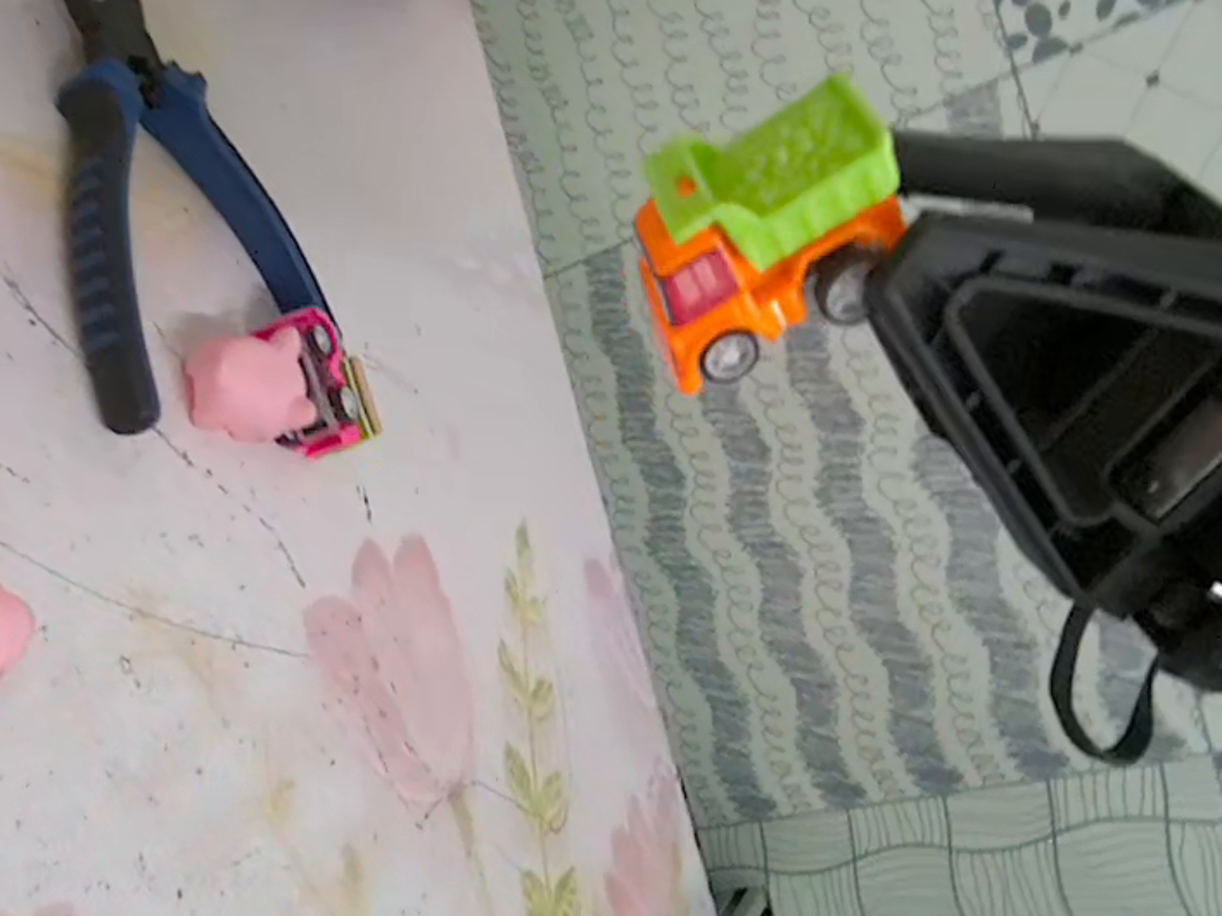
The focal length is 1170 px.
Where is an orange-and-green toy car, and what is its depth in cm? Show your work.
Location: (771, 215)
Edges: (645, 283), (897, 182)
Span in pixels = √((897 − 645)² + (283 − 182)²) = 271 px
Actual span ≈ 4.4 cm
Distance = focal length × actual span / span in pixels = 1170 × 4.4 / 271 = 19.0 cm
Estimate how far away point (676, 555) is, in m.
0.749
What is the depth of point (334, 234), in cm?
48.8
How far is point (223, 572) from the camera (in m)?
0.376
